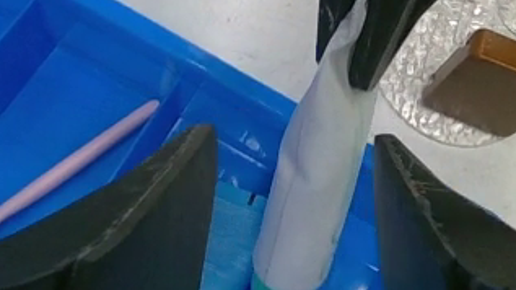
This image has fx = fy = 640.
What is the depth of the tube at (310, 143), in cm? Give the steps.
True size ~ 2.7 cm
Edges: (283, 136), (361, 158)
Size in the image = sqrt((361 - 283)**2 + (158 - 136)**2) = 81 px
Depth = focal length * true size / size in the image = 640 * 2.7 / 81 = 21.3 cm
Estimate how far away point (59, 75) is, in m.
0.358
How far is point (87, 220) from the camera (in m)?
0.090
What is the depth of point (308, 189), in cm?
20.9
